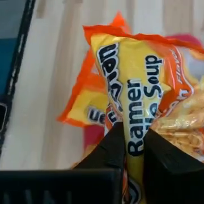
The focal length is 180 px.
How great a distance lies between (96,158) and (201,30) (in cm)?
25.7

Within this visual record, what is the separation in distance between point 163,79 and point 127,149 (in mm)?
42

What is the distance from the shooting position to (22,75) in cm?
31.5

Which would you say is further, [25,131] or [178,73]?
[25,131]

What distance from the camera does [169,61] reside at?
102mm

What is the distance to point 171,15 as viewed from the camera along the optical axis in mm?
263

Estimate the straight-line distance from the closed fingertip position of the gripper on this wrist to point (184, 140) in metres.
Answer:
0.032

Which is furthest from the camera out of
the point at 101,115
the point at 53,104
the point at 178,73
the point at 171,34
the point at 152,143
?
the point at 53,104

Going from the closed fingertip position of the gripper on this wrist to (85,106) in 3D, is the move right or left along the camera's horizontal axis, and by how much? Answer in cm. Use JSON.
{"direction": "left", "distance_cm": 3.5}

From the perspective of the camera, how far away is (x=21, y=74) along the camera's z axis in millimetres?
316

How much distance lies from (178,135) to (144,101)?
0.038 m

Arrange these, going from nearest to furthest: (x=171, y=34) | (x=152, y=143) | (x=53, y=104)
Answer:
(x=152, y=143) < (x=171, y=34) < (x=53, y=104)

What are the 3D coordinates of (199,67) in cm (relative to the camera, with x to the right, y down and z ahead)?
(5.8, -2.1, 10.5)

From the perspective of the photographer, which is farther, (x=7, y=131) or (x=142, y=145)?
(x=7, y=131)

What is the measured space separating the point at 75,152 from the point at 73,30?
19.5cm

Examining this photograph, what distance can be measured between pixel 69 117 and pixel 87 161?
0.124 m

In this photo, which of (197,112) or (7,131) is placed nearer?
(197,112)

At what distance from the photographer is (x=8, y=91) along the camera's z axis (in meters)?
0.316

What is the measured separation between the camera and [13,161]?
281mm

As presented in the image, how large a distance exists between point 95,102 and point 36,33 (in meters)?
0.220

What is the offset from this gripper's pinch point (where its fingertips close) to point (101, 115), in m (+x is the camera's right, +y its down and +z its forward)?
(-0.019, -0.005, 0.068)

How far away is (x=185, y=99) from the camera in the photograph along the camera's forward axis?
100mm

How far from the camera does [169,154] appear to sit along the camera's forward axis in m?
0.065

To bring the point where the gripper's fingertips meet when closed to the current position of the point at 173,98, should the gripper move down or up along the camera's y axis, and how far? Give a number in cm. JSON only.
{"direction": "up", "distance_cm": 2.0}

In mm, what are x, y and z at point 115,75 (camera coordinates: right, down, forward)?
(7, -14, 99)

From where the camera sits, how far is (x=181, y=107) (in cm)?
10.1

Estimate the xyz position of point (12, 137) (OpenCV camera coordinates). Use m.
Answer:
(-0.135, 0.054, 0.291)
